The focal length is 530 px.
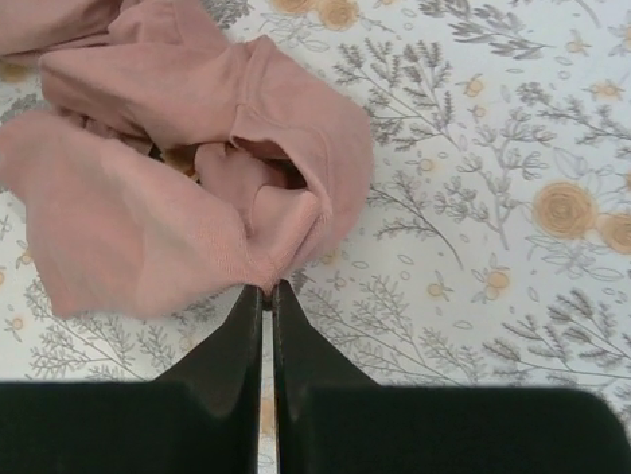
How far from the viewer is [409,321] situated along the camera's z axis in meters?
0.37

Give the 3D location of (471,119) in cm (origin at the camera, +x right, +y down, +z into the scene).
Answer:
(11.2, -8.5, 38.9)

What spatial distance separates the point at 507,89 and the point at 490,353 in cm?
18.7

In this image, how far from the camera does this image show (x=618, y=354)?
35.5cm

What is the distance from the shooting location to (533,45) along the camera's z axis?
39.3 cm

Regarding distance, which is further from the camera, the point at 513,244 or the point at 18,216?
the point at 18,216

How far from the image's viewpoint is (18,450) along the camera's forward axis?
3.0 centimetres

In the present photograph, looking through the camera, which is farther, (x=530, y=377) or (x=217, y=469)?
(x=530, y=377)

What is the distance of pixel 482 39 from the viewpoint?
0.40m

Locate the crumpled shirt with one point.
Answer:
(152, 164)

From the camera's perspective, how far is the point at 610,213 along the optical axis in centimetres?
36.9

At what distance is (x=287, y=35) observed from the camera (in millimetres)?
414

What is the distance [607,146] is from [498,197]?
81 millimetres

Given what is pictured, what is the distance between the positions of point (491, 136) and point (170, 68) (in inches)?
9.03

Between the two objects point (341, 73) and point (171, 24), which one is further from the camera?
point (341, 73)

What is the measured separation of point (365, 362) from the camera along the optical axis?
1.213 ft

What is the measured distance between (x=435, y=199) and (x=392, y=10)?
15.3 cm

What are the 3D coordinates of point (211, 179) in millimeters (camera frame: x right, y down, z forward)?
(-65, -36, 326)
